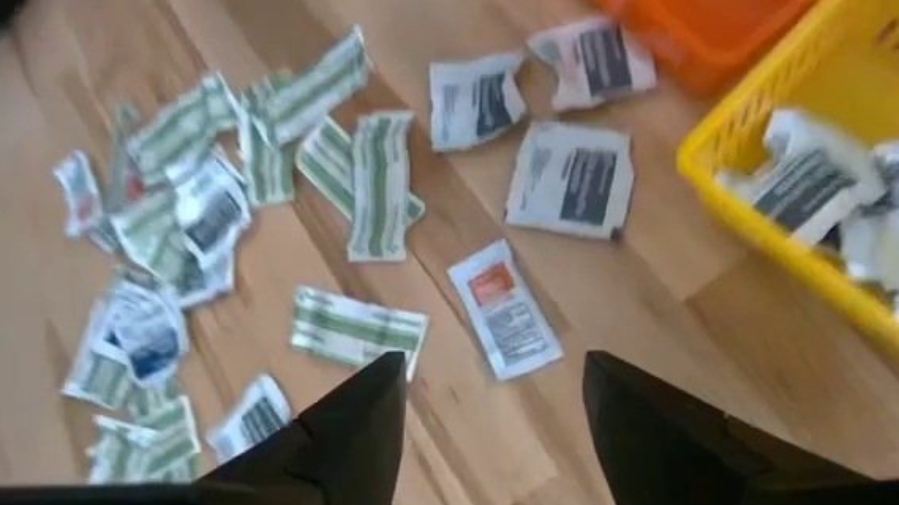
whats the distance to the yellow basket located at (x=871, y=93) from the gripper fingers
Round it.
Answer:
Measured at the fingertips, my distance to the yellow basket located at (x=871, y=93) is 21 cm.
